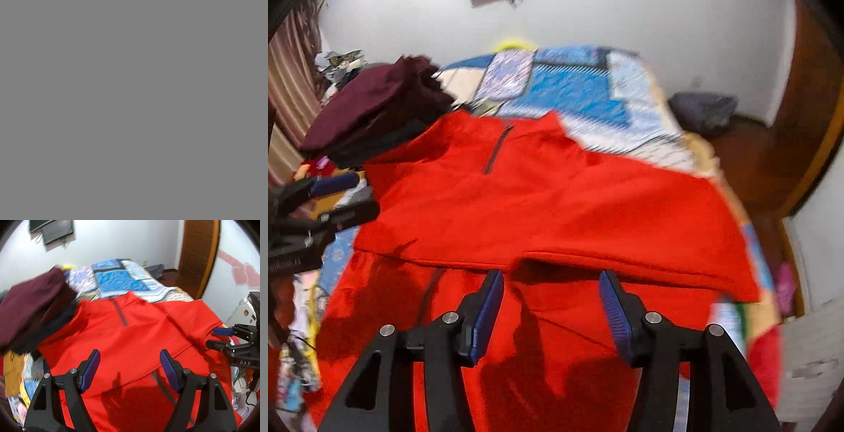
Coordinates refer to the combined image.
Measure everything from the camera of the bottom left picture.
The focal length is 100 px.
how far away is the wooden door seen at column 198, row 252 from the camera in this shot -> ~108.2 cm
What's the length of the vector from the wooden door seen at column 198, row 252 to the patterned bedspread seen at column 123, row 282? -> ~170.8 cm
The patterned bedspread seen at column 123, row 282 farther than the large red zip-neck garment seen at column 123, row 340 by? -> ~27.0 cm
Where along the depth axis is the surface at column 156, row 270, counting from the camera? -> ~135.4 cm
